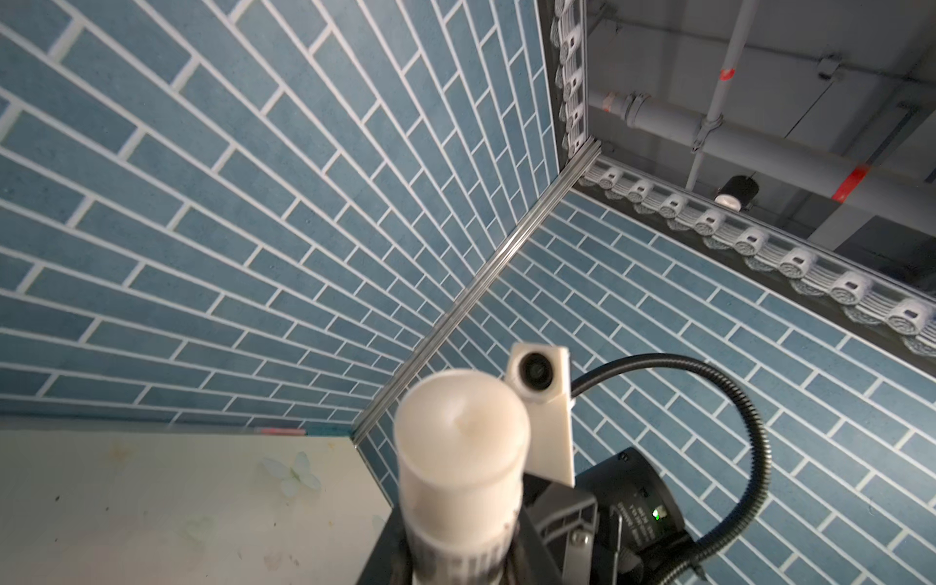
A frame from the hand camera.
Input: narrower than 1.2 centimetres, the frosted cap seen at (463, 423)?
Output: No
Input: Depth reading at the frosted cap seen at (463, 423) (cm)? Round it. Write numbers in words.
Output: Six centimetres
